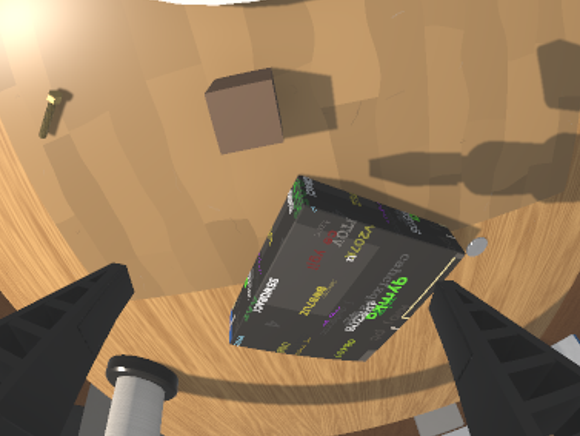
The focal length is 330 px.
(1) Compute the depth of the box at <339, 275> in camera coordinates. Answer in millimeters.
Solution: It's 207 millimeters away.
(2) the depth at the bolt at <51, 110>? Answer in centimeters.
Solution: Roughly 15.5 centimeters.
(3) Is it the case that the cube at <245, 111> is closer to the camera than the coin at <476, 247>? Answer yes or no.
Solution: yes
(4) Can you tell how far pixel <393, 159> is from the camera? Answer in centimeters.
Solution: Maybe 19.9 centimeters.
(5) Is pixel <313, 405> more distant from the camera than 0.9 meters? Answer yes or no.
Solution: no
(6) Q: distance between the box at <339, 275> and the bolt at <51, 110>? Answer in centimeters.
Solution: The distance is about 20.9 centimeters.
